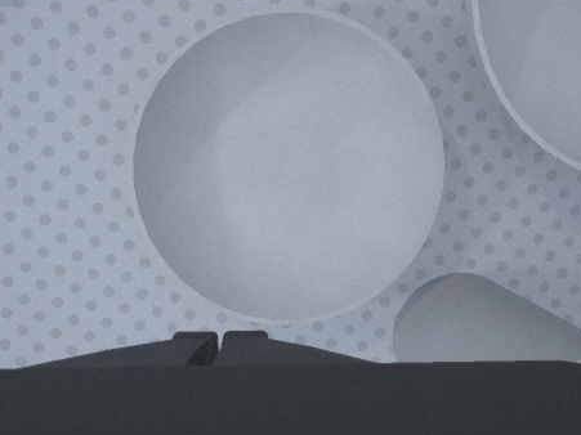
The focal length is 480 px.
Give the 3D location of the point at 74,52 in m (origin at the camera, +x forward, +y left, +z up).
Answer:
(0.253, 0.118, 0.090)

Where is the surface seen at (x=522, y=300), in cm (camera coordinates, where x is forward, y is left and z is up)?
(25.1, -11.7, -4.2)

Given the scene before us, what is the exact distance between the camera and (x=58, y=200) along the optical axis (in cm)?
26.4

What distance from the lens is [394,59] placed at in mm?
243

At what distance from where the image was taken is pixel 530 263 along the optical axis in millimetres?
302

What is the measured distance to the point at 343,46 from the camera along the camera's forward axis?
0.248 metres

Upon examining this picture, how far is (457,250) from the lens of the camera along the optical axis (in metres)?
0.295

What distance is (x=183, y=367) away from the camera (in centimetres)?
5.0

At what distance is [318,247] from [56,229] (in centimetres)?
15.2

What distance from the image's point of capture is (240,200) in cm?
27.1

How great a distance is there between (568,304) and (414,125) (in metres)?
0.157

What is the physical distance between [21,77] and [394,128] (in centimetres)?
20.5

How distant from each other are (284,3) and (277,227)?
124 millimetres

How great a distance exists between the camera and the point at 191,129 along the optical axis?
0.257 meters

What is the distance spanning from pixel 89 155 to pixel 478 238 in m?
0.233

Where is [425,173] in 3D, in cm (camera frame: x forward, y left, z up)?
(25.9, -7.1, 2.4)

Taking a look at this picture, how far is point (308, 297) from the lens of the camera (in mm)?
266
